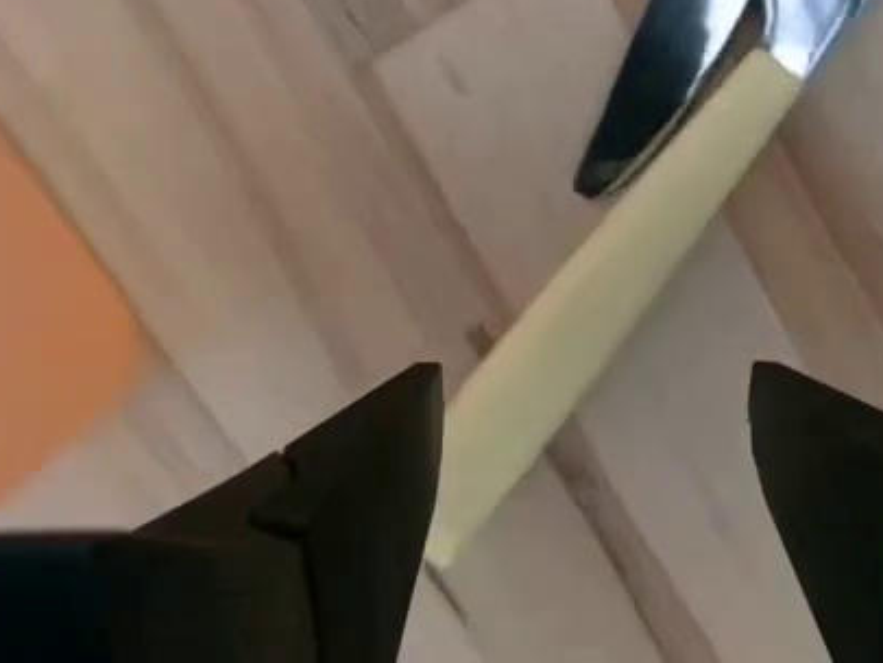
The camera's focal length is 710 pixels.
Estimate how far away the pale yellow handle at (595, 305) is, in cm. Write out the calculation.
Physical span ≈ 1.6 cm
Edge pixels: (556, 275), (628, 331)
Span in pixels = sqrt((628 - 556)^2 + (331 - 275)^2) = 91 px
Depth = focal length * physical span / span in pixels = 710 * 1.6 / 91 = 12.5 cm
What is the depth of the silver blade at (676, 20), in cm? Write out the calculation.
Physical span ≈ 1.4 cm
Edge pixels: (650, 5), (723, 48)
Span in pixels = sqrt((723 - 650)^2 + (48 - 5)^2) = 85 px
Depth = focal length * physical span / span in pixels = 710 * 1.4 / 85 = 11.7 cm
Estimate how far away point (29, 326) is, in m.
0.149
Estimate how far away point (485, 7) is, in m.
0.120
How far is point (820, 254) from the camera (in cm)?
12.4
